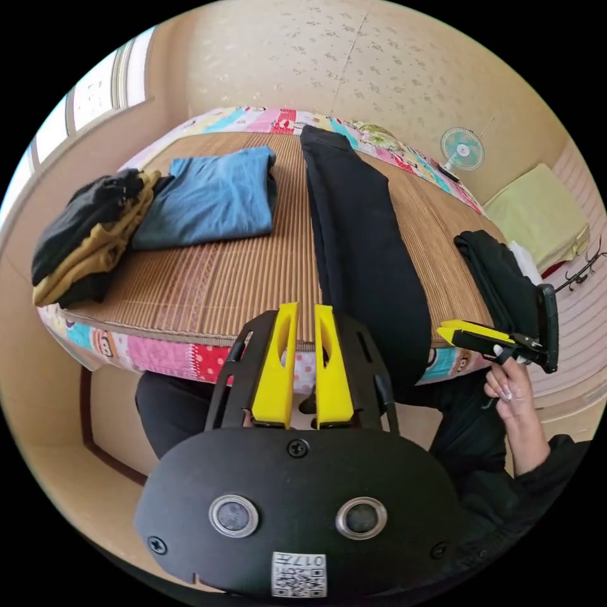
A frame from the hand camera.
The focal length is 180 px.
**Need depth of point x=370, y=184 from the camera. Measure in cm. Answer in JSON.**
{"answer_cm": 38.8}

**What's the spatial distance between point x=370, y=184 and point x=447, y=367? Measure in cm. Answer in JSON.**
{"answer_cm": 48.3}

**Depth estimate for point x=179, y=245, please. Measure in cm. Answer in JSON.**
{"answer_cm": 27.7}

